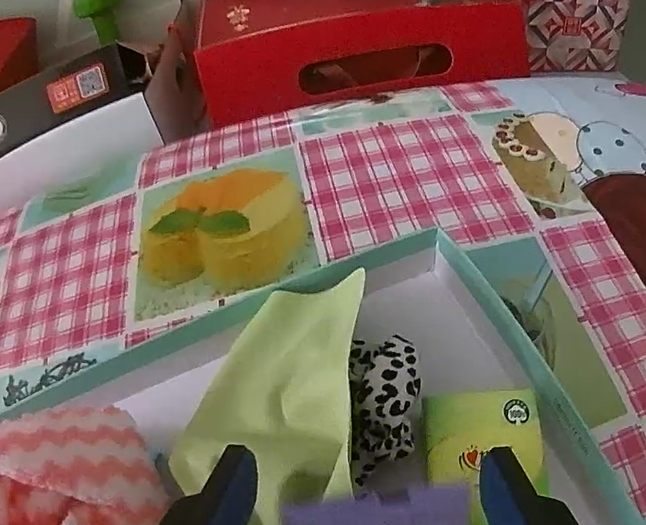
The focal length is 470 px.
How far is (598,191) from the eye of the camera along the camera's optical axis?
26.2cm

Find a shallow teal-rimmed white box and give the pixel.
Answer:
(457, 322)

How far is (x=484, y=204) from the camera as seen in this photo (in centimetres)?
27.0

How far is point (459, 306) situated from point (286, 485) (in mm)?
127

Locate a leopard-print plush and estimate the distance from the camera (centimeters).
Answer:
[386,389], 15.4 centimeters

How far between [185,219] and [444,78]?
293mm

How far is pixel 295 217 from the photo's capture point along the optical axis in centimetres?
28.4

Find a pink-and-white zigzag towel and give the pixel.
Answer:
(53, 465)

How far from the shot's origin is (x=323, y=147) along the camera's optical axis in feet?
1.054

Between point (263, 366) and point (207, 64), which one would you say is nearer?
point (263, 366)

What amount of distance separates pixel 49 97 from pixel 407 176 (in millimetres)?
331

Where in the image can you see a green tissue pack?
(481, 442)

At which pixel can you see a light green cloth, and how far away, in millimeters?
[280, 374], 186 millimeters

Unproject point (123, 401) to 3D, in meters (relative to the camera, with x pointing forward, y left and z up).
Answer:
(0.220, 0.106, -0.069)

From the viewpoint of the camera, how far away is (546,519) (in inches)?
2.85

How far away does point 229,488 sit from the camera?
0.092m

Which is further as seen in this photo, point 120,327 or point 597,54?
point 597,54

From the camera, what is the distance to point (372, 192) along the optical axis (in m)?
0.289

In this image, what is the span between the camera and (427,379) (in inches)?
8.00

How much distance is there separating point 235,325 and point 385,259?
0.079m

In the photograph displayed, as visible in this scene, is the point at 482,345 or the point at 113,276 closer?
the point at 482,345

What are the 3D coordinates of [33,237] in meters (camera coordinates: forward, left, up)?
(0.323, 0.233, 0.028)
